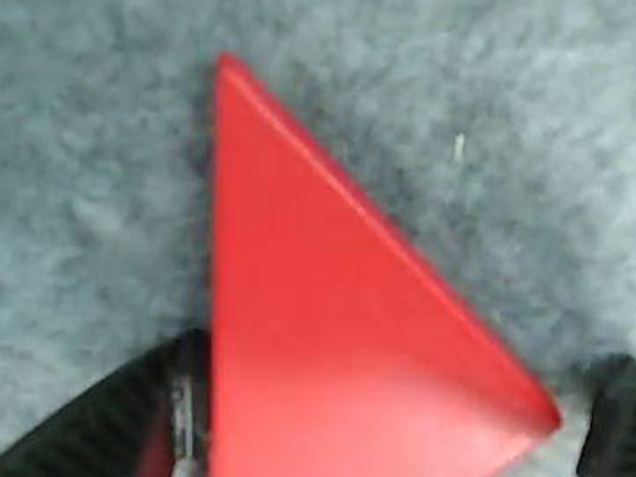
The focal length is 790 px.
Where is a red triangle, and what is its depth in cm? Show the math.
Location: (370, 403)
Edges: (213, 342), (502, 347)
Size in pixels = sqrt((502 - 213)**2 + (347 - 342)**2) = 289 px
Physical size ~ 3.8 cm
Depth = focal length * physical size / size in pixels = 790 * 3.8 / 289 = 10.4 cm
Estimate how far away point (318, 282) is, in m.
0.103
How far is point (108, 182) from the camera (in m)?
0.108
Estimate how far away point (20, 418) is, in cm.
12.1
